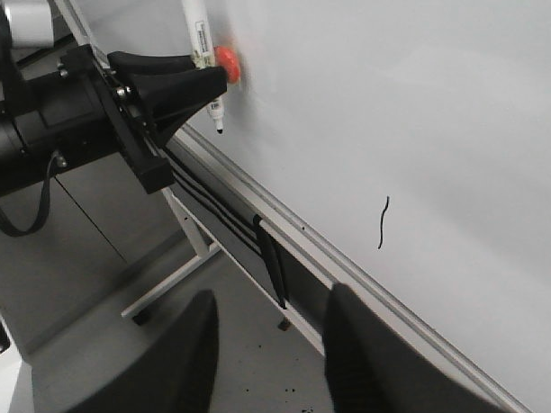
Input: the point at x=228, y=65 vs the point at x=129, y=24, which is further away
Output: point at x=129, y=24
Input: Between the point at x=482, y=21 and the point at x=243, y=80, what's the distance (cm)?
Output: 22.2
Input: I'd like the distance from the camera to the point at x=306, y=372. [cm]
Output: 119.1
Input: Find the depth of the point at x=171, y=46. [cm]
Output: 45.0
